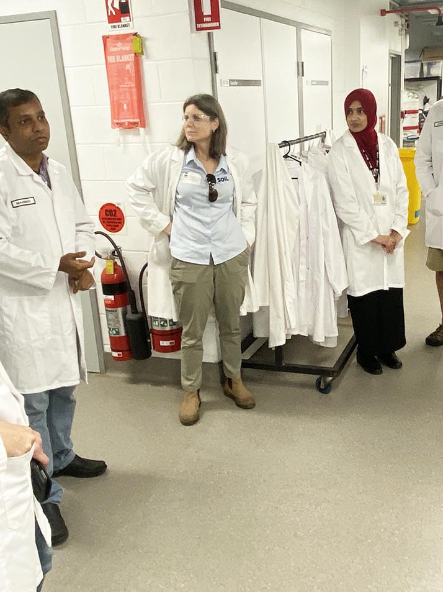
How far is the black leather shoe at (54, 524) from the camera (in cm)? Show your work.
Opposite edges: (49, 502), (60, 545)
Actual size across the view ≈ 16.5 cm
Apparent size = √((60 - 49)² + (545 - 502)²) = 44 px
Focal length ≈ 590 px
Depth = focal length × actual size / apparent size = 590 × 16.5 / 44 = 221.2 cm
